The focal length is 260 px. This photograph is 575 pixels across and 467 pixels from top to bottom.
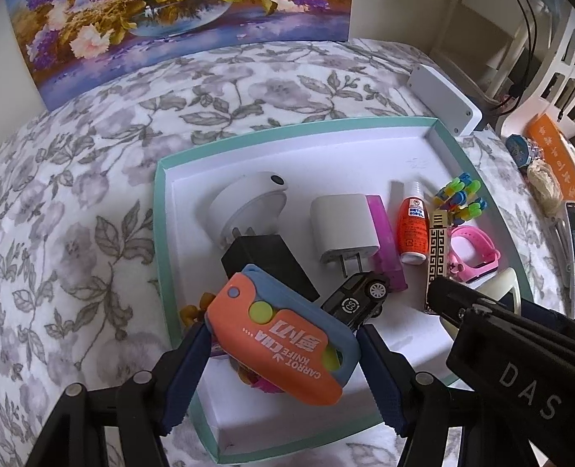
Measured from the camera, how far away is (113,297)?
0.170 m

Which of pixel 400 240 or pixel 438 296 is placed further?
pixel 400 240

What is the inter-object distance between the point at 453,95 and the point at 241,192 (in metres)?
0.296

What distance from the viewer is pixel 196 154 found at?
200 millimetres

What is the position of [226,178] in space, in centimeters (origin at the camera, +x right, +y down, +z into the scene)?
(-5.2, -4.8, 21.4)

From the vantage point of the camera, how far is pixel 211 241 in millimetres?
190

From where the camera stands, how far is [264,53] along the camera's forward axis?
0.323m

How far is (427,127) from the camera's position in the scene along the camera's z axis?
0.789ft

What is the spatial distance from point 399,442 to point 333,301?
12.8cm

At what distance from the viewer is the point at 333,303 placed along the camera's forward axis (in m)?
0.148

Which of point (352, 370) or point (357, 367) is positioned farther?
point (357, 367)

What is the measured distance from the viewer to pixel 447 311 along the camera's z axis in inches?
3.89

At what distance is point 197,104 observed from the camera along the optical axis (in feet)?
0.860

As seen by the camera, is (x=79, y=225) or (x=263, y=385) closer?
(x=263, y=385)

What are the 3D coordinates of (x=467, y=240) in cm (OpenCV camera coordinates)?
(17.0, 0.3, 20.1)

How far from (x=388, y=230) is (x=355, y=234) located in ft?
0.126

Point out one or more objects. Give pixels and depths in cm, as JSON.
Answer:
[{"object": "white charger", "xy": [345, 231], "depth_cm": 16.8}, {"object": "tray", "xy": [387, 152], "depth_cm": 23.7}, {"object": "toy knife", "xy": [282, 342], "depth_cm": 9.7}, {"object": "flowered tablecloth", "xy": [67, 215], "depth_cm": 20.0}, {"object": "black toy car", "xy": [360, 298], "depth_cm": 14.6}, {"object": "round white plug", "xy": [249, 206], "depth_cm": 15.6}]

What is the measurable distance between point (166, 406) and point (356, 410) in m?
0.139
